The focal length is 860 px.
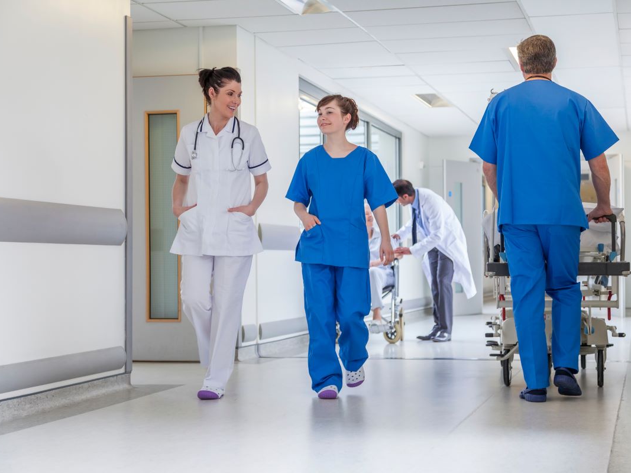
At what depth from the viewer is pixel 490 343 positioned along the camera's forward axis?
439cm

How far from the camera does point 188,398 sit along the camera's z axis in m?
4.03

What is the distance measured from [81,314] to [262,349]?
2.28 m

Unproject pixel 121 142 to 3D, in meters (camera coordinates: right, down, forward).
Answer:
(-1.02, -0.50, 4.58)

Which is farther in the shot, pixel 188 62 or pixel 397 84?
pixel 397 84

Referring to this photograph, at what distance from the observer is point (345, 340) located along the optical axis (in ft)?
13.2

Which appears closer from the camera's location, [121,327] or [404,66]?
[121,327]

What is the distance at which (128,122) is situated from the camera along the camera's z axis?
4.64 metres

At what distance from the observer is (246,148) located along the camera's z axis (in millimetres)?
4060

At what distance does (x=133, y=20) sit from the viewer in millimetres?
5923

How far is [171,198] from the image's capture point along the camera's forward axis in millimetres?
6025

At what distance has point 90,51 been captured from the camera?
429 centimetres

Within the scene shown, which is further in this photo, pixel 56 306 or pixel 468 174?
pixel 468 174

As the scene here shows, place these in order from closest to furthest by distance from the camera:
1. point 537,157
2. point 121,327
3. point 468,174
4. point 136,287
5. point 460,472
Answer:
point 460,472 < point 537,157 < point 121,327 < point 136,287 < point 468,174

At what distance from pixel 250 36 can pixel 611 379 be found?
3.49m

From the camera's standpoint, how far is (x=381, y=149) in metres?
10.3

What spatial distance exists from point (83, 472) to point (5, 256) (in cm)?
134

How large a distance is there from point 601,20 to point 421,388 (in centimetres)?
322

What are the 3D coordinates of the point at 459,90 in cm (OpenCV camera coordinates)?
(146, -148, 877)

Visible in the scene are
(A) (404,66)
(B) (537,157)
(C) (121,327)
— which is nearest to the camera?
(B) (537,157)

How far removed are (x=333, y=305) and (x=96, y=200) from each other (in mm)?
1309

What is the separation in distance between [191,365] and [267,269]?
1059mm

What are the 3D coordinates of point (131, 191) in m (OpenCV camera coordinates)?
(-0.98, -0.24, 4.60)
